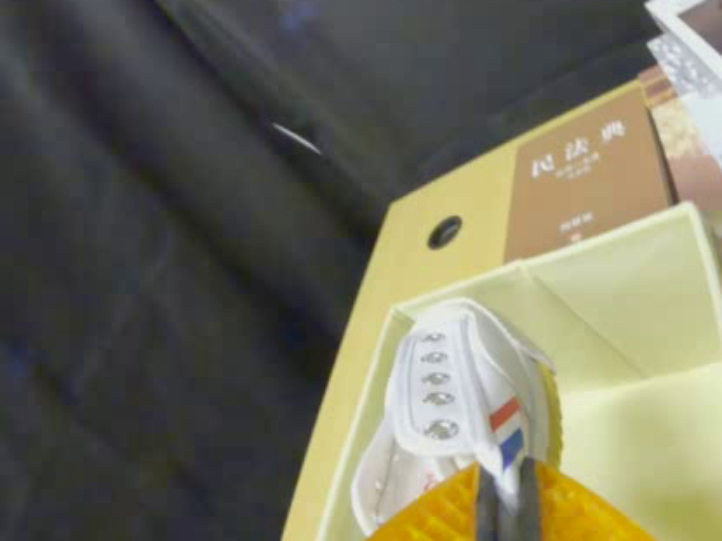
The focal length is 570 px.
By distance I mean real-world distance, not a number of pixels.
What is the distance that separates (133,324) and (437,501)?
69.1 centimetres

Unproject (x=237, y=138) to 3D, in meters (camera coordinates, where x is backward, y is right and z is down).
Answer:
(-0.928, -0.217, -0.247)

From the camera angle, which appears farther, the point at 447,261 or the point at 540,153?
the point at 447,261

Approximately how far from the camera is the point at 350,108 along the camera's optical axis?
959 mm

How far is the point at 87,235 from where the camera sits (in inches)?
28.67

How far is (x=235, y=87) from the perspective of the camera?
0.974m

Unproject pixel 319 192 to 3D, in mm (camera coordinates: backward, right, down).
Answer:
(-1018, -78, -158)

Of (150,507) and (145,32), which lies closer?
(150,507)

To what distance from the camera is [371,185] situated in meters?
1.069

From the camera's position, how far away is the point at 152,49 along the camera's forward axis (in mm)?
862

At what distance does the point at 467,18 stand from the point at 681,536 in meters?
0.805

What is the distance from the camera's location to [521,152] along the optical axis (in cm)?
61.8

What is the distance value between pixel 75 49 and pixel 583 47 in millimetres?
804

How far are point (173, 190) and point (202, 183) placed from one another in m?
0.052

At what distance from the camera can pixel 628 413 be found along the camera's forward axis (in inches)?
12.57

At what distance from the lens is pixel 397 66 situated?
0.875 m

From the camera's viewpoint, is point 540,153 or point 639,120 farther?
point 540,153

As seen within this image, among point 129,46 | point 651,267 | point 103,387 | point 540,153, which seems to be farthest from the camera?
point 129,46

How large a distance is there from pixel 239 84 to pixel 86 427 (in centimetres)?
69.3

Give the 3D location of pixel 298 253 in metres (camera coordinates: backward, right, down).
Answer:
(-0.962, -0.107, -0.032)

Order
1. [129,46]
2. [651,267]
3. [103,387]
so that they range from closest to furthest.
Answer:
[651,267], [103,387], [129,46]

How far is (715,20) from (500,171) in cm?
42.4

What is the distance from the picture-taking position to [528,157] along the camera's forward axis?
60.4 centimetres
